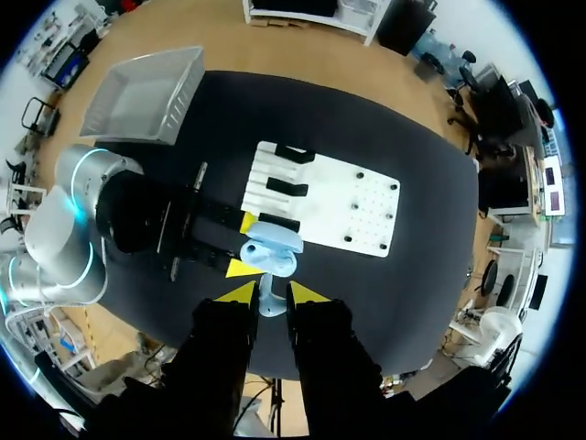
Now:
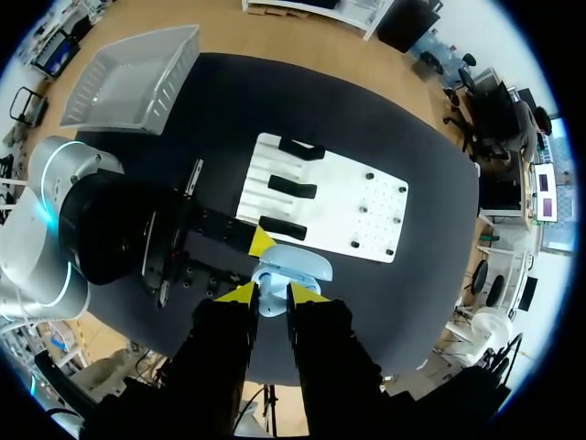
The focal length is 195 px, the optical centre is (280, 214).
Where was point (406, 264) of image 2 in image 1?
[401, 259]
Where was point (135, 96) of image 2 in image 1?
[148, 110]
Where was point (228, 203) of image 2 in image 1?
[234, 203]
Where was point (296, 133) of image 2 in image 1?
[293, 140]
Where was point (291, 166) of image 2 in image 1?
[287, 169]
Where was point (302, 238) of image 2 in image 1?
[296, 231]
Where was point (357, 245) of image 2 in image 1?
[350, 239]
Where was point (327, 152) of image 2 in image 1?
[317, 155]
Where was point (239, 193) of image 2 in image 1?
[242, 194]
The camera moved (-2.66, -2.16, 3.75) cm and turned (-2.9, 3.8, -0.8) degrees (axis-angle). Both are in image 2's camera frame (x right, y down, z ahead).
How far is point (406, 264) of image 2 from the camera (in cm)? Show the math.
Match in image 1: (401, 259)
Lens distortion: too large to triangulate
Estimated depth ≈ 33.0 cm
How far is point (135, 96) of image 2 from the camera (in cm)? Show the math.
Match in image 1: (148, 110)
Lens distortion: too large to triangulate
Estimated depth ≈ 27.3 cm
